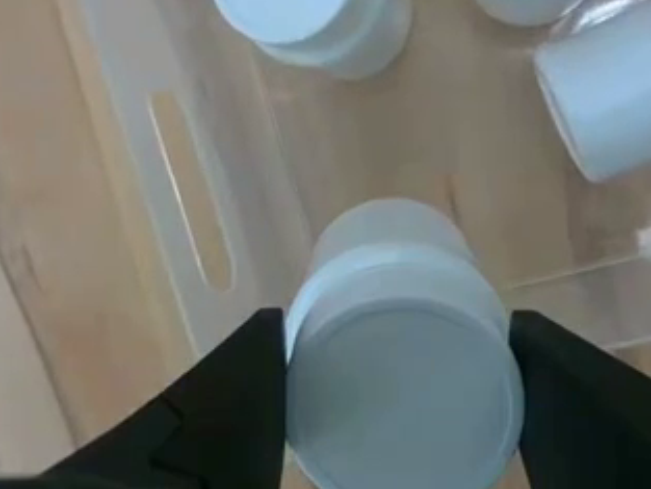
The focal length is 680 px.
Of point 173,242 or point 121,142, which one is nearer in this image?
point 173,242

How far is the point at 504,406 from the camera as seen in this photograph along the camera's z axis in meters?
0.096

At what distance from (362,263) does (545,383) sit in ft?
0.106

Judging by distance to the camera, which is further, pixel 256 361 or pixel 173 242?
pixel 173 242

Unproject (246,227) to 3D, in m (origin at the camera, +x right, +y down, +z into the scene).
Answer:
(-0.028, -0.006, 0.242)

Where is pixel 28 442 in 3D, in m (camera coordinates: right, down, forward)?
(-0.123, 0.081, 0.281)

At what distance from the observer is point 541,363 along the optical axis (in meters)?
0.089

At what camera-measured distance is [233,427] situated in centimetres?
7.1

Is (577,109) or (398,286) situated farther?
(577,109)

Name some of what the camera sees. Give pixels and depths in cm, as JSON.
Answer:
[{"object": "basket", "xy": [148, 155], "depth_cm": 16.7}]

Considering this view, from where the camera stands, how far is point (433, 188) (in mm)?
224

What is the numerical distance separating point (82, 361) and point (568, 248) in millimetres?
187

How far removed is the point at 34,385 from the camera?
27.5cm

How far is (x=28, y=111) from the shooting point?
25.2cm

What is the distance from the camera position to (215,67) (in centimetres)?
23.3

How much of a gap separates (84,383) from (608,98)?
0.709 ft

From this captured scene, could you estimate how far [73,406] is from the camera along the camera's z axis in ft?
0.895

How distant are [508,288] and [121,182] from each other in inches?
5.65
